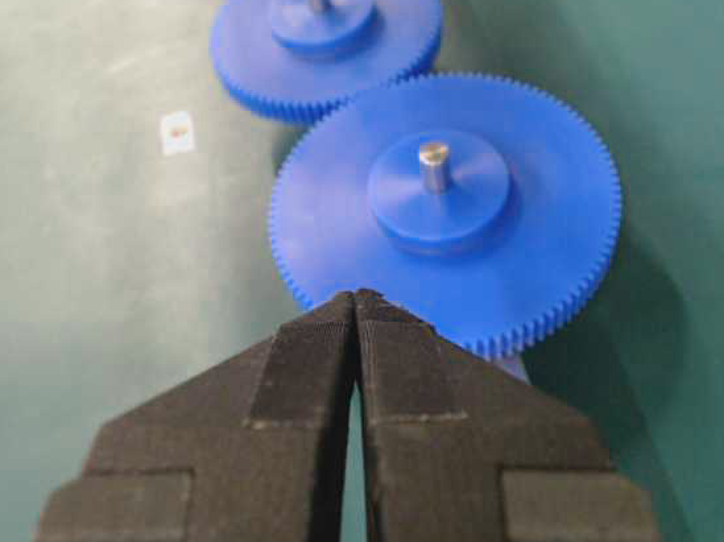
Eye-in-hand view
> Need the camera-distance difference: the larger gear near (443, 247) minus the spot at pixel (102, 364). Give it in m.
-0.066
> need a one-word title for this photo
Gears
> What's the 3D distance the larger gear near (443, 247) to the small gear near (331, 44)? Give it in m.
0.135
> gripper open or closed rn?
The gripper is closed, with its fingertips together.
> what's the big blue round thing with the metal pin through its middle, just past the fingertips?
It's a blue gear mounted on a metal shaft.
